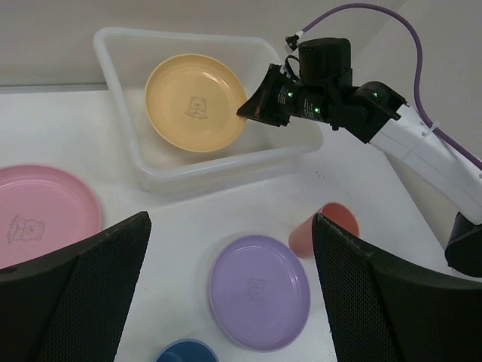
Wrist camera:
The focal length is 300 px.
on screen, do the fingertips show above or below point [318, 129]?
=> below
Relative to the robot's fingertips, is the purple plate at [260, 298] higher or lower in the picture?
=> lower
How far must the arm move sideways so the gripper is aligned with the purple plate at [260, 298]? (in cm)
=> right 4.0 cm
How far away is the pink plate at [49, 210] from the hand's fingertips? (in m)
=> 0.429 m
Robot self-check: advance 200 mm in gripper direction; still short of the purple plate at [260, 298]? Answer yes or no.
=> no
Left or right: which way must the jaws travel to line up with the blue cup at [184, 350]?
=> left
